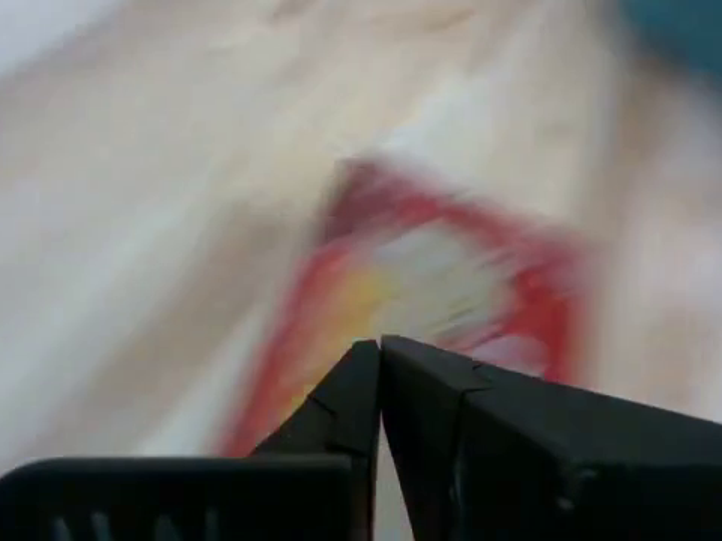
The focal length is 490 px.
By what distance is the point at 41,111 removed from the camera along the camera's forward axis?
17.6 cm

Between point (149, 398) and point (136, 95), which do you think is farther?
point (136, 95)

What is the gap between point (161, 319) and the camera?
154 millimetres

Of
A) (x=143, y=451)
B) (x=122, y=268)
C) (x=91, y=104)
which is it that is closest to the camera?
(x=143, y=451)

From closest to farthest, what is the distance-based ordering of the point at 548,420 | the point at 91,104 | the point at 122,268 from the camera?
the point at 548,420, the point at 122,268, the point at 91,104

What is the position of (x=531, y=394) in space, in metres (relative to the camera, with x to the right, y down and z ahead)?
(0.022, 0.016, 0.065)

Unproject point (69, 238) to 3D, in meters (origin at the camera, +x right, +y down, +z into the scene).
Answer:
(-0.098, -0.011, 0.157)

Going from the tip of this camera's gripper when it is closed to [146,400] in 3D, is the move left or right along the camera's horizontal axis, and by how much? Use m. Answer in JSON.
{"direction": "left", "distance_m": 0.068}

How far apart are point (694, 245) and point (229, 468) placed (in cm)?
28.8

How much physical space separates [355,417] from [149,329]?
0.11 metres

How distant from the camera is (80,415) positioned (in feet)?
0.44

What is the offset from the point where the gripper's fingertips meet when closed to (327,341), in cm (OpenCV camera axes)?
(-1.5, 0.5, 5.9)

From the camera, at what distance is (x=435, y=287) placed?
7.68 inches

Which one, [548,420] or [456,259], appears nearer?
[548,420]

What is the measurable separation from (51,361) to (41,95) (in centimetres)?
10.8

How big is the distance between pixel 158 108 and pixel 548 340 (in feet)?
0.60

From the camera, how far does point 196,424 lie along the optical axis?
0.14 metres

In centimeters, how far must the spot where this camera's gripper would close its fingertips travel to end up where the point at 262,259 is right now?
8.1

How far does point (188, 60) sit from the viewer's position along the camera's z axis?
21.1 cm

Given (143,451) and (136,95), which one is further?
(136,95)

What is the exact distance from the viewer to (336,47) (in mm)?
246

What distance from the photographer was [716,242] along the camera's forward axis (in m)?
0.27

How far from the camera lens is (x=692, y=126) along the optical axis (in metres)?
0.31

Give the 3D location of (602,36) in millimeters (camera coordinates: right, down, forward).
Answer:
(161, -157, 336)

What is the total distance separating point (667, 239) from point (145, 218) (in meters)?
0.25

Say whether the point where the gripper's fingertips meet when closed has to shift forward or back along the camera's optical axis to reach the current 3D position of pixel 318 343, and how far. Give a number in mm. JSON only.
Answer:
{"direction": "forward", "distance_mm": 57}

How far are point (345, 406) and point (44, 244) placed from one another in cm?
13.3
